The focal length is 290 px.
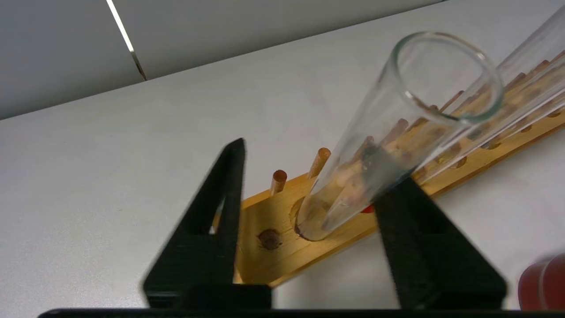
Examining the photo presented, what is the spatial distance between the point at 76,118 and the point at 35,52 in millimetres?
58

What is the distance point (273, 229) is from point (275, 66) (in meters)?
0.219

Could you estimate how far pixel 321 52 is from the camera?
1.059ft

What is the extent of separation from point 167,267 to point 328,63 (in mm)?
292

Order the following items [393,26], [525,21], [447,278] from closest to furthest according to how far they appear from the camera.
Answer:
[447,278], [393,26], [525,21]

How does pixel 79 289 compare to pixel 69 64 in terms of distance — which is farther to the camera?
pixel 69 64

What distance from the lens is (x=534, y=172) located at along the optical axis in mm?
267

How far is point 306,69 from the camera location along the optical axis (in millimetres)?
308

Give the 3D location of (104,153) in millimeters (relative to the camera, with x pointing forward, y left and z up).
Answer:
(240, 148, 3)

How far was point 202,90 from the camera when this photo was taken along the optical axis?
28.2 centimetres

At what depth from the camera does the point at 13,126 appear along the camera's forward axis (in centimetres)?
24.5

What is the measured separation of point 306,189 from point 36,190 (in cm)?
21.9

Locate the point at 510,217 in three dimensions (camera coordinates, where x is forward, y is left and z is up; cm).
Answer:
(24.2, -19.8, -5.2)

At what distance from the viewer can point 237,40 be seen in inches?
12.01

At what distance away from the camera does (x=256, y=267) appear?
0.123 m

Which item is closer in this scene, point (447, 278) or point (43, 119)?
point (447, 278)

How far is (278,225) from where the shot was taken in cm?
13.2

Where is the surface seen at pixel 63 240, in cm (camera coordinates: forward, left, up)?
(20.5, 15.7, -6.0)

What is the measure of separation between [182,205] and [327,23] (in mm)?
268

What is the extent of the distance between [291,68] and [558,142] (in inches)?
11.15

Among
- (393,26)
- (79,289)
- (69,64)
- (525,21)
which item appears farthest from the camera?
(525,21)

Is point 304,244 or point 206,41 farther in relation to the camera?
point 206,41

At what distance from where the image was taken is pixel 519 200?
250 mm
